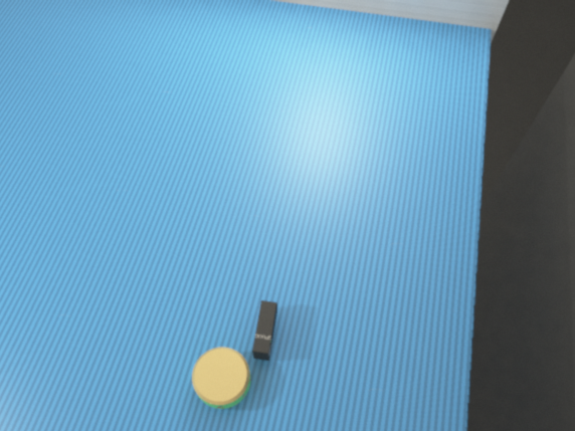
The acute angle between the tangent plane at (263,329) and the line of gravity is 90°.
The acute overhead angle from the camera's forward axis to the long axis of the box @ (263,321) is 8°.
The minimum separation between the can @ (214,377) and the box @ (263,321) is 14 millimeters.
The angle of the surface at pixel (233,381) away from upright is 90°.
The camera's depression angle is 58°.
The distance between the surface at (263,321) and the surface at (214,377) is 109 millimeters.
